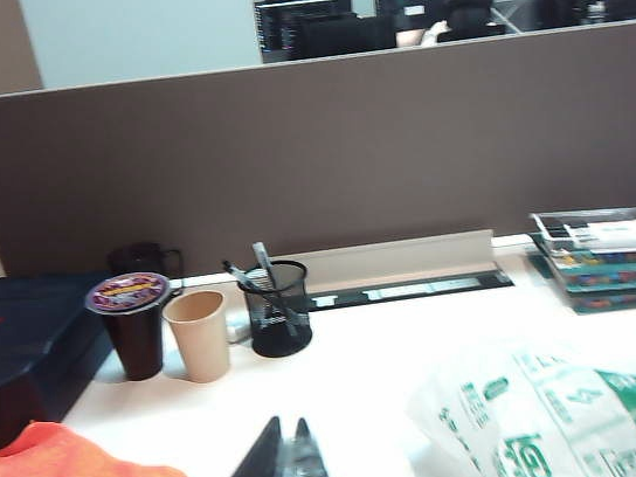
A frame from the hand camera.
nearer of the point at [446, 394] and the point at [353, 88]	the point at [446, 394]
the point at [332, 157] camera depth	81.1 cm
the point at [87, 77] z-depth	192.9 cm
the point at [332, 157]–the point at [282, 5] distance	357.9 cm
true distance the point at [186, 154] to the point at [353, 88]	26.8 cm
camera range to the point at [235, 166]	81.2 cm
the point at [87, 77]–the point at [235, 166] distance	139.8 cm
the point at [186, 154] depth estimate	80.2 cm
